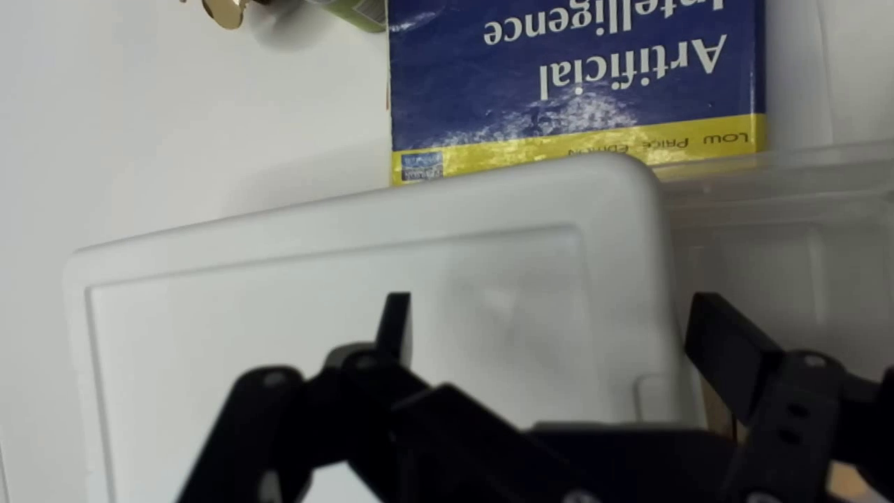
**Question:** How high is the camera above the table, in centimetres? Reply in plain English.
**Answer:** It's 28.7 cm up.

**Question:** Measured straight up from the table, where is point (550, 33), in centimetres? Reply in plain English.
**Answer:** Its height is 4.0 cm.

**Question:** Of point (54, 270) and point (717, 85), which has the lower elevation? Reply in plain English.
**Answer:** It's point (54, 270).

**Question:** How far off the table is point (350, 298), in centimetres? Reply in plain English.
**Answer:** It's 12.0 cm up.

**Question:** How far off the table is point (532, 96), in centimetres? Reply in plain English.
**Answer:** It's 4.2 cm up.

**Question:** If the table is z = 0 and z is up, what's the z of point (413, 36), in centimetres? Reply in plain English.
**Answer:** Its height is 4.3 cm.

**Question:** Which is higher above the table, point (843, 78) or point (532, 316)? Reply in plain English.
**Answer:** Point (532, 316) is higher.

